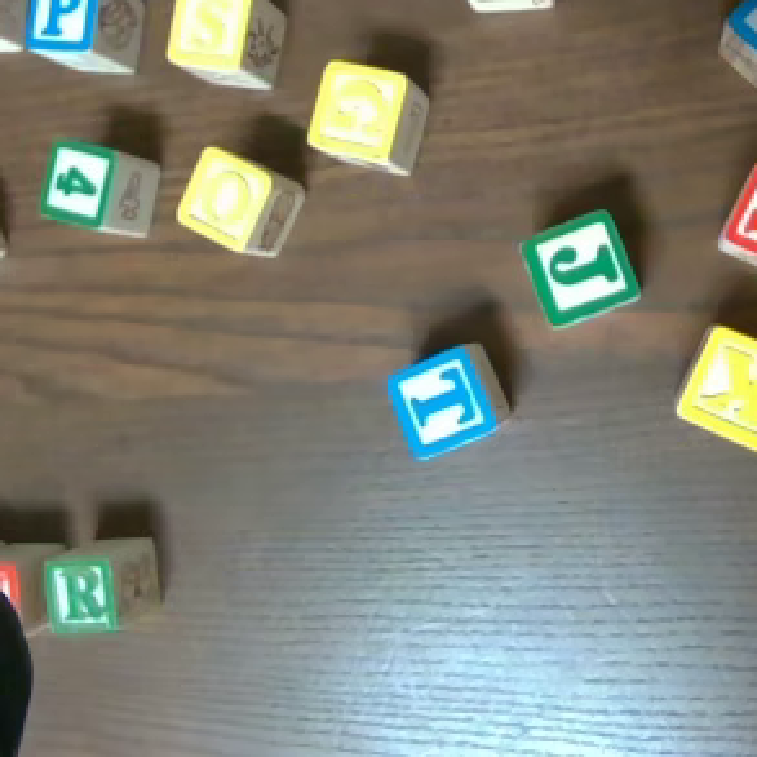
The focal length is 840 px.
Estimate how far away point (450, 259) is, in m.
0.30
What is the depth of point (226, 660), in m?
0.33
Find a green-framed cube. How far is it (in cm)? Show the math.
Location: (587, 282)
Opposite edges: (536, 286), (625, 252)
Span in pixels = √((625 − 536)² + (286 − 252)²) = 95 px
Physical span ≈ 3.0 cm
Depth = focal length × physical span / span in pixels = 840 × 3.0 / 95 = 26.5 cm
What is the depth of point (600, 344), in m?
0.29
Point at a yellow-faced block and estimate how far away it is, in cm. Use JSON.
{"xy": [747, 375], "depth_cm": 25.0}
